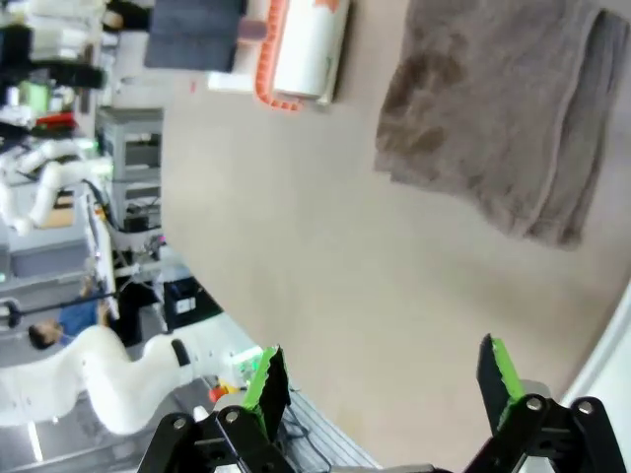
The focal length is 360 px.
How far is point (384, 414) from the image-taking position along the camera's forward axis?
1.083 feet

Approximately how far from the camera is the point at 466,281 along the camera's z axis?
0.246m

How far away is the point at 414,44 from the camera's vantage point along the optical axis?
0.224 m

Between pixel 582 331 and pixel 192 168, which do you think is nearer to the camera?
pixel 582 331

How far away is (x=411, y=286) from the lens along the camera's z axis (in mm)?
285

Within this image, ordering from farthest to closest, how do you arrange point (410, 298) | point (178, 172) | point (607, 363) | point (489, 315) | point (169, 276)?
point (169, 276)
point (178, 172)
point (410, 298)
point (489, 315)
point (607, 363)

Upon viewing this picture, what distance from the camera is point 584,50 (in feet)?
0.437

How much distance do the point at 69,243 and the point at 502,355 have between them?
5.858 meters

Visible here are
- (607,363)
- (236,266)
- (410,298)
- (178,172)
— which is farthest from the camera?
(178,172)

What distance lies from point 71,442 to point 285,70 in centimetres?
375.7

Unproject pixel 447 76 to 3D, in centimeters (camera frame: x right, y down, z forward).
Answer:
(9.3, -11.6, 21.4)

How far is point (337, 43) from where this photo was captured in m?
0.276

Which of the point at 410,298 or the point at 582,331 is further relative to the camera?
the point at 410,298

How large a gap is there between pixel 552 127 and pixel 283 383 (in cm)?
19.2

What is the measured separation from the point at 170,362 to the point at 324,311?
0.399m

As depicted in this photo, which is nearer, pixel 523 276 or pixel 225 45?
pixel 523 276

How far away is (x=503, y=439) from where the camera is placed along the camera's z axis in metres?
0.072

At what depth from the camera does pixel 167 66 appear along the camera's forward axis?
271mm

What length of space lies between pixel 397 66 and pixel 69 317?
268.4 centimetres

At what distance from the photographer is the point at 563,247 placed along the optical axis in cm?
18.8

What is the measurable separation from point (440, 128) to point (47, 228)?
306.9 cm

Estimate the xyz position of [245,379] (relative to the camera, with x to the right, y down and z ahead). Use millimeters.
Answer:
(-142, 290, 743)

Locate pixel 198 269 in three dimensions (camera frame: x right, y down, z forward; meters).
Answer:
(-0.198, 0.040, 0.619)
